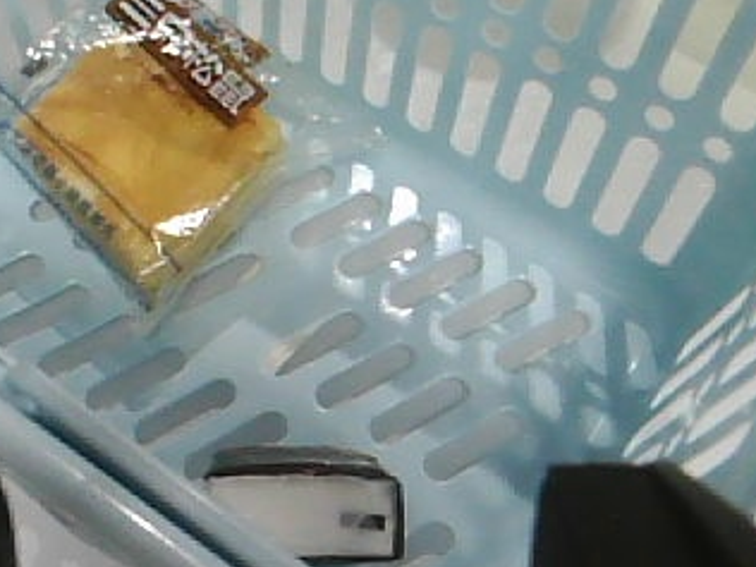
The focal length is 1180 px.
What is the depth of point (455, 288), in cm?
42.9
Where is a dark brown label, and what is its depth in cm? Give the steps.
Location: (204, 51)
Opposite edges: (168, 69), (217, 17)
Apparent size = sqrt((217 - 168)^2 + (69 - 17)^2) = 71 px
Actual size: about 2.5 cm
Depth = focal length * actual size / apparent size = 1180 * 2.5 / 71 = 41.5 cm
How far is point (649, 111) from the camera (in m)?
0.360
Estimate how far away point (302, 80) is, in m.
0.459
